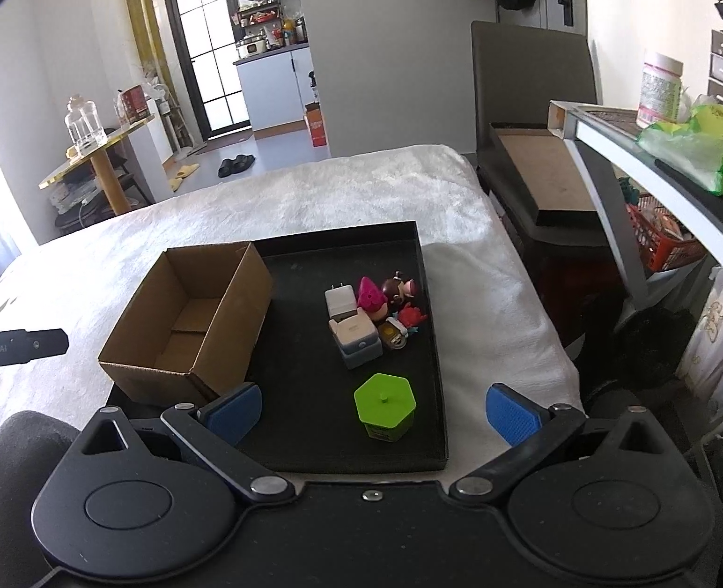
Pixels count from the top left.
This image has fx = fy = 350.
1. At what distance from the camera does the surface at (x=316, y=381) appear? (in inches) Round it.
14in
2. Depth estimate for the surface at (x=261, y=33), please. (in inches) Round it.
85in
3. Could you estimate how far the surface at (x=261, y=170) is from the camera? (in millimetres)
2044mm
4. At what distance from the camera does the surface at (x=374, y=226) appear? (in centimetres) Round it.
48cm
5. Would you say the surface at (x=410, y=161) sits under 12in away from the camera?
No
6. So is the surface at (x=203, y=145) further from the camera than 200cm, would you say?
Yes
